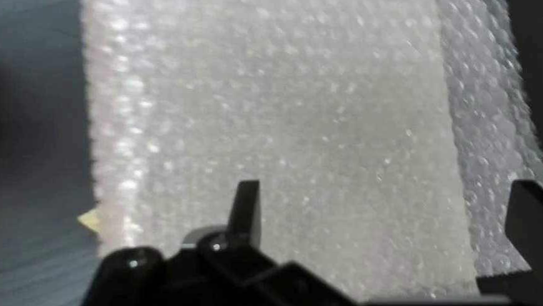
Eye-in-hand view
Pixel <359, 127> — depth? 28.5 centimeters
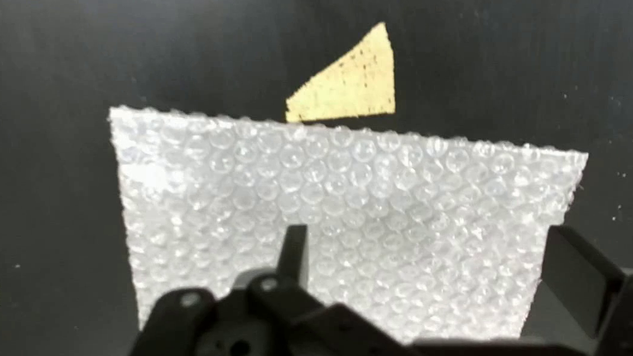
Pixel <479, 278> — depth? 22.2 centimeters
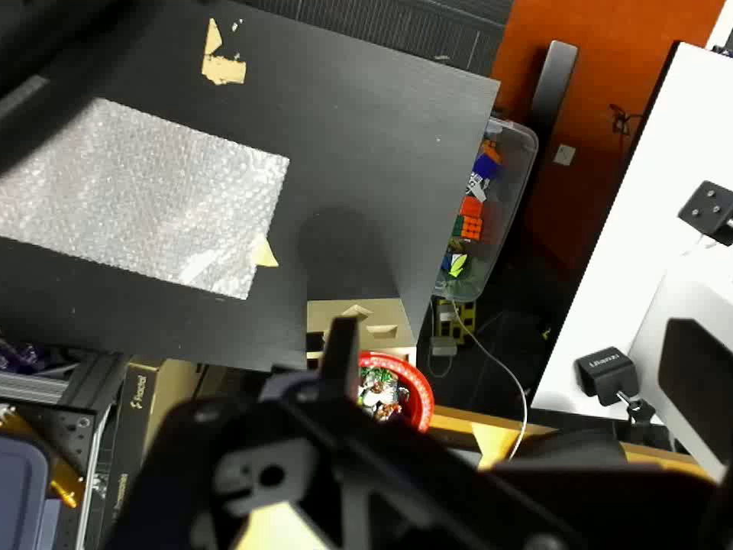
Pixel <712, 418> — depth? 12.9 centimeters
